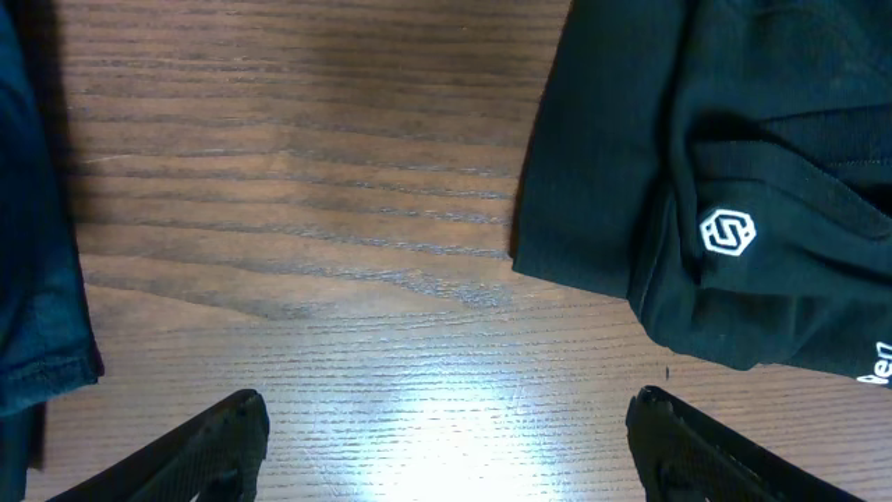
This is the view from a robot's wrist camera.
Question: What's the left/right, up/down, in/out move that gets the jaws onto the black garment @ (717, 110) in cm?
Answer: right 10.9 centimeters, then up 4.3 centimeters, then forward 11.9 centimeters

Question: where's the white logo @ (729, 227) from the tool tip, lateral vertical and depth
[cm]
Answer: right 10.3 centimeters, then up 0.7 centimeters, then forward 8.2 centimeters

